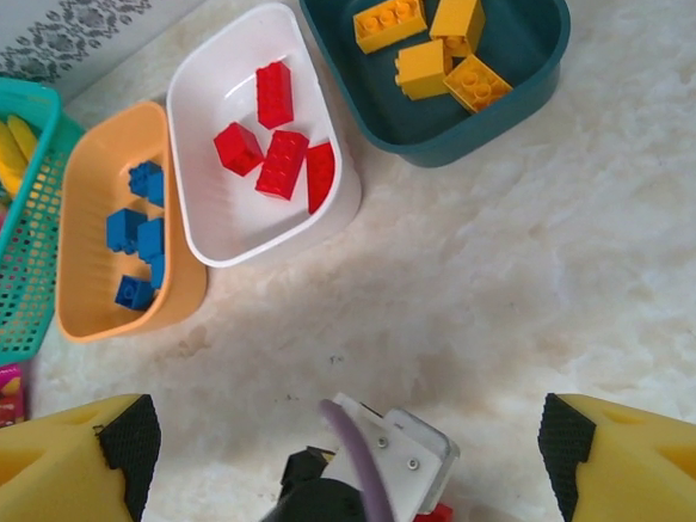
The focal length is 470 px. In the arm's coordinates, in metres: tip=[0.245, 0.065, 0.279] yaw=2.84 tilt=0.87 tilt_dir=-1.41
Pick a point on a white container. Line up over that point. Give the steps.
White container: at (252, 140)
Where the gripper would land: (532, 393)
Error right in the picture ≈ -0.240 m
Error up in the picture ≈ 0.248 m
Picture right, in the arm's axes = (cos(yaw), sin(yaw)) = (cos(2.84), sin(2.84)) = (-0.955, 0.297)
Picture up, in the arm's axes = (-sin(yaw), cos(yaw)) = (-0.297, -0.955)
Move = error right * picture right + error up * picture up = -0.240 * (-0.955, 0.297) + 0.248 * (-0.297, -0.955) = (0.156, -0.308) m
New position = tip + move = (0.245, 0.065) + (0.156, -0.308) = (0.401, -0.243) m
Length of the move = sqrt(0.156^2 + (-0.308)^2) = 0.345 m
Already lined up (within 0.02 m)? 0.345 >= 0.02, so no
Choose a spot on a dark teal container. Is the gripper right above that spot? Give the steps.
Dark teal container: at (437, 44)
Where the gripper would land: (532, 393)
Error right in the picture ≈ -0.037 m
Error up in the picture ≈ 0.274 m
Picture right, in the arm's axes = (cos(yaw), sin(yaw)) = (cos(2.84), sin(2.84)) = (-0.955, 0.297)
Picture up, in the arm's axes = (-sin(yaw), cos(yaw)) = (-0.297, -0.955)
Move = error right * picture right + error up * picture up = -0.037 * (-0.955, 0.297) + 0.274 * (-0.297, -0.955) = (-0.046, -0.273) m
New position = tip + move = (0.245, 0.065) + (-0.046, -0.273) = (0.199, -0.208) m
Length of the move = sqrt((-0.046)^2 + (-0.273)^2) = 0.277 m
Lined up (within 0.02 m)? 0.277 >= 0.02, so no
